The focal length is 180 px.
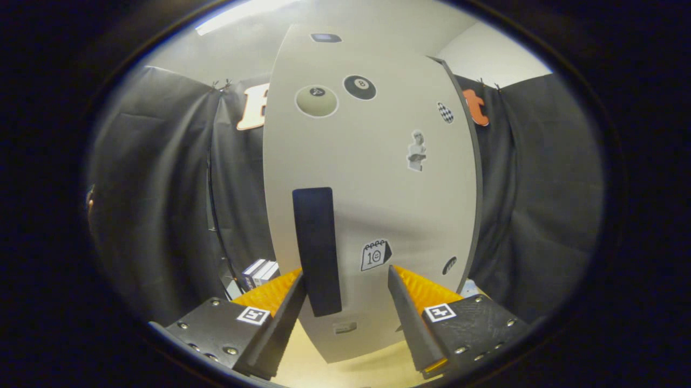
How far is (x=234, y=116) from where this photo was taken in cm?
70.0

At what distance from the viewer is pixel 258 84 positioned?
0.689 metres

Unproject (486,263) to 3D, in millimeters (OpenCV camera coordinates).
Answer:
(993, 523, 919)

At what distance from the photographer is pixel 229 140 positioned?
0.713 metres

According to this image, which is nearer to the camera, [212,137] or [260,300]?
[260,300]

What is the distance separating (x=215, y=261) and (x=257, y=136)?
0.803m

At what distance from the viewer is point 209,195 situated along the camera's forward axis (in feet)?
2.317

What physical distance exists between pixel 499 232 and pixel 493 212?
205mm

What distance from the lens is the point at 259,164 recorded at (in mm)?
732

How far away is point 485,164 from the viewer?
0.774 m

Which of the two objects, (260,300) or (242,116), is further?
(242,116)

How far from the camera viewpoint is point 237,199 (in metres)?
0.738

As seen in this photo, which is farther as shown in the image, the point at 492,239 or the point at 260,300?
the point at 492,239

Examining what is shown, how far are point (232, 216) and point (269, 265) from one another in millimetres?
360

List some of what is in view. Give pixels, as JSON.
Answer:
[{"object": "calendar sticker", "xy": [376, 255]}, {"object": "dark vertical handle", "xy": [319, 250]}, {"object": "cabinet door", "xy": [372, 177]}]

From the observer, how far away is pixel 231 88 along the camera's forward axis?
0.679m

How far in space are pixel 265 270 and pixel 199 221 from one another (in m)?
0.483

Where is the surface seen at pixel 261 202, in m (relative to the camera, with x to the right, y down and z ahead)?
(-0.405, 0.010, 0.743)
